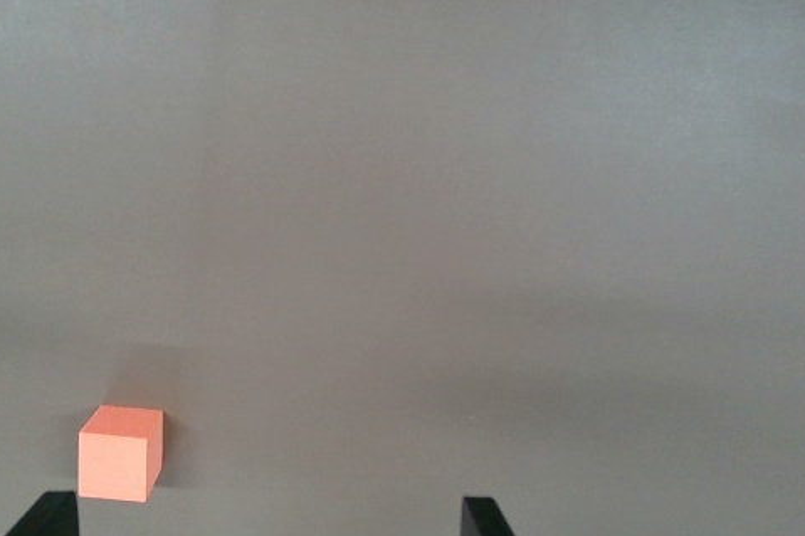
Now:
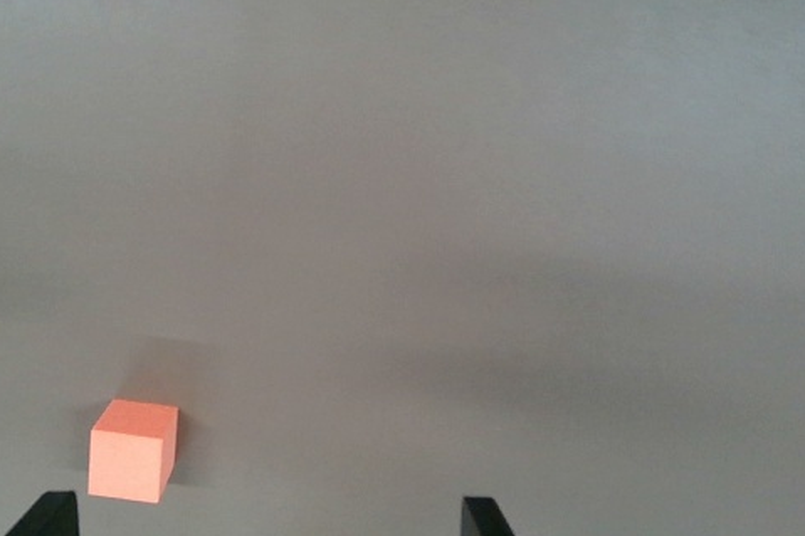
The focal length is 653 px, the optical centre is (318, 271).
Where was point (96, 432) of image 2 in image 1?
[84, 434]
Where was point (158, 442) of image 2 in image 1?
[144, 442]
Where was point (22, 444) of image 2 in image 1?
[15, 454]
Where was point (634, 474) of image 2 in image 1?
[606, 457]
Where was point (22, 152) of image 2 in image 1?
[7, 172]
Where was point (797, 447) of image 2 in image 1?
[761, 423]
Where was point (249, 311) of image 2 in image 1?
[226, 314]
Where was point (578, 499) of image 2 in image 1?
[555, 485]
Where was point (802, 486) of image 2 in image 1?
[769, 461]
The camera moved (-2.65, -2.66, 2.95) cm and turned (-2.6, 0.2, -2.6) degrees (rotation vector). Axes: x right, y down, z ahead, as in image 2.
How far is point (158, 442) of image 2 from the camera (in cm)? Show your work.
Same point in image 1: (144, 442)
Lens distortion: small
Without the rotation = (144, 442) rotated by (2.6, -0.2, 2.6) degrees = (137, 403)
Parallax in y = 403 - 442 = -39 px
Pixels from centre = 403 - 271 = 132 px
Depth = (focal length * move down - pixels from centre * move ahead) / parallax = (653 * (-2.66) - 132 * 2.95) / (-39) = (-1736.98 - 389.4) / (-39) = -2126.38 / (-39) = 54.5 cm
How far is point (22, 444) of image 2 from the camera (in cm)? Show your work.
Same point in image 1: (15, 454)
Lens distortion: small
Without the rotation = (15, 454) rotated by (2.6, -0.2, 2.6) degrees = (8, 409)
Parallax in y = 409 - 444 = -35 px
Pixels from centre = 409 - 271 = 138 px
Depth = (focal length * move down - pixels from centre * move ahead) / parallax = (653 * (-2.66) - 138 * 2.95) / (-35) = (-1736.98 - 407.1) / (-35) = -2144.08 / (-35) = 61.3 cm
